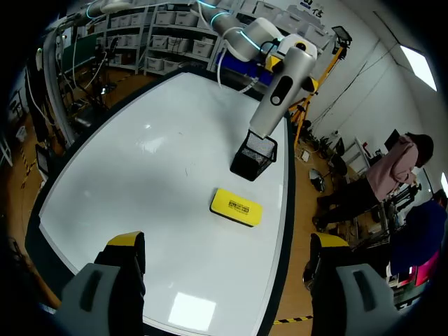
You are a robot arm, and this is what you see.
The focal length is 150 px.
Depth estimate for the yellow eraser at (227, 204), please.
around 300 mm
Width across the yellow eraser at (227, 204), please.
around 54 mm
